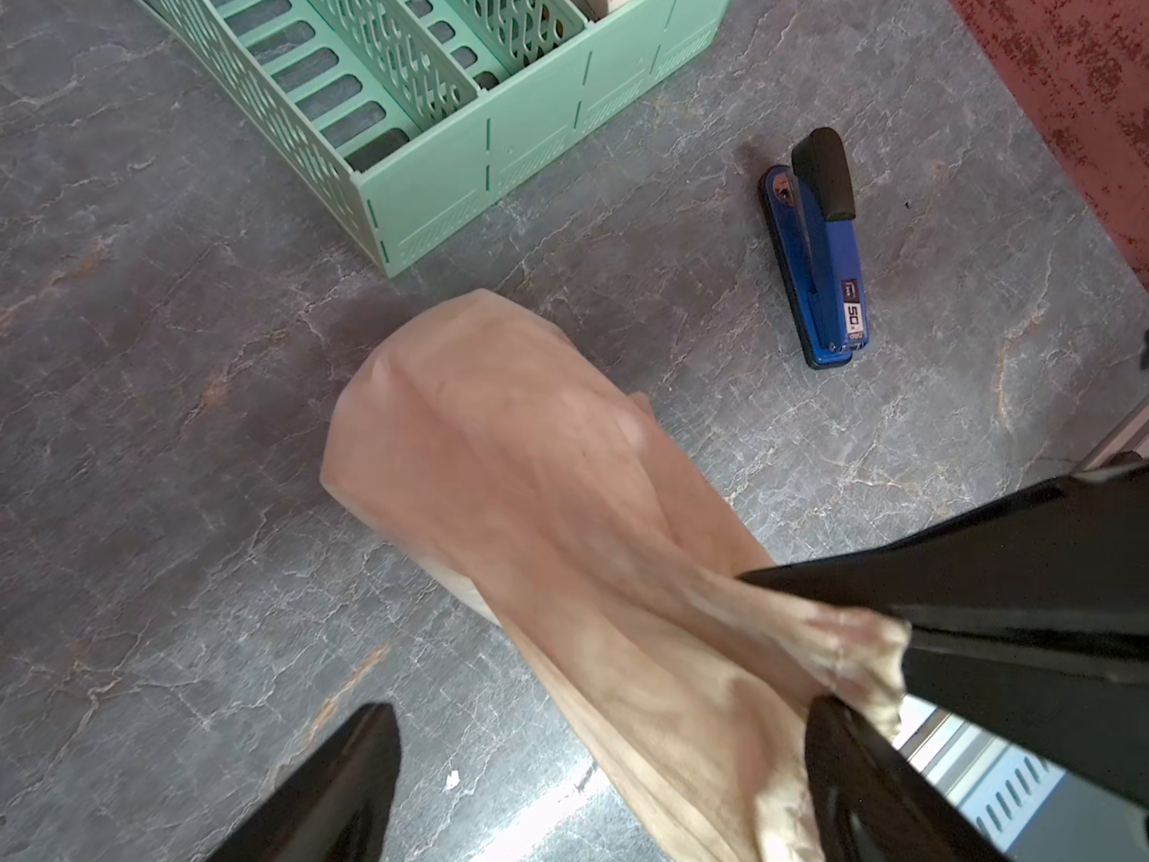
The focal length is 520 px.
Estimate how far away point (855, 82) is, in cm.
46.4
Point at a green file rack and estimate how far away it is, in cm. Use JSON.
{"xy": [429, 149], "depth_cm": 26.9}
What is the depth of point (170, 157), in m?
0.320
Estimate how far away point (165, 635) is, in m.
0.269
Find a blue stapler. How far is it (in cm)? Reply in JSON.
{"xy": [816, 252], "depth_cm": 37.3}
